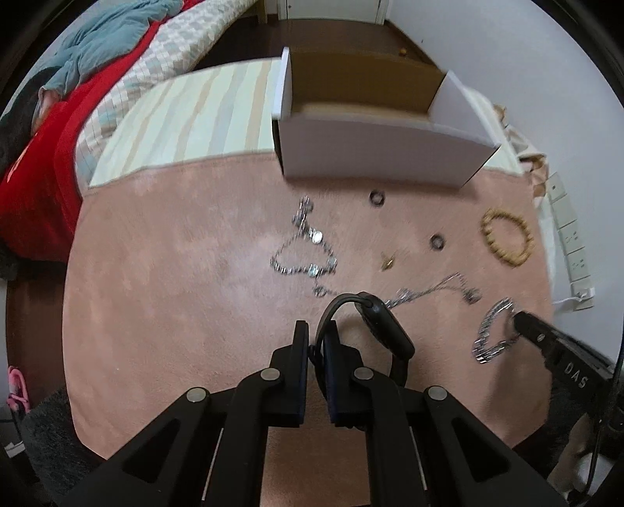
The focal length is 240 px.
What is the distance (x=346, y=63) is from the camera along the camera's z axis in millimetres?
181

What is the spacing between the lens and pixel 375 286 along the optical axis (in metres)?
0.175

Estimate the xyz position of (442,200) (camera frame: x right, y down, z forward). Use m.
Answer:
(0.122, -0.061, 0.199)

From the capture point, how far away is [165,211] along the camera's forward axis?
0.187 meters

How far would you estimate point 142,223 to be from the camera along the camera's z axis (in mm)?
183

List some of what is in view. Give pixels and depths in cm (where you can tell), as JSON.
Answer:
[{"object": "open white cardboard box", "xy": [382, 148], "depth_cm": 16.5}, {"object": "pink mat", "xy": [175, 293], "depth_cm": 16.8}, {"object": "silver chain", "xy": [304, 249]}, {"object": "striped cloth", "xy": [187, 116], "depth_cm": 22.3}, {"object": "bracelet", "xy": [491, 335]}, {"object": "black watch", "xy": [384, 327], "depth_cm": 10.3}]

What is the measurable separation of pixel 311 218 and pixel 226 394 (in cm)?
14.5

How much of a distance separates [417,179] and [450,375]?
0.576 ft

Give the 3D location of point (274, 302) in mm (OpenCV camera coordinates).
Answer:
(-29, 27, 170)

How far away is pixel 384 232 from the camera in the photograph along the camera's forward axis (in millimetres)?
187

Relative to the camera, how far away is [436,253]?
0.184 metres

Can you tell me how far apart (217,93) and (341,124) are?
0.707ft

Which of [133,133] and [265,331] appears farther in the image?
[133,133]

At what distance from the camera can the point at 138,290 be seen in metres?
0.166

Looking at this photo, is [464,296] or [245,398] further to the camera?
[464,296]

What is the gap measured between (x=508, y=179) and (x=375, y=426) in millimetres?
321

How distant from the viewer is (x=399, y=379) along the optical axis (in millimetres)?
115

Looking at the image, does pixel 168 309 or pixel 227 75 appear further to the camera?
pixel 227 75
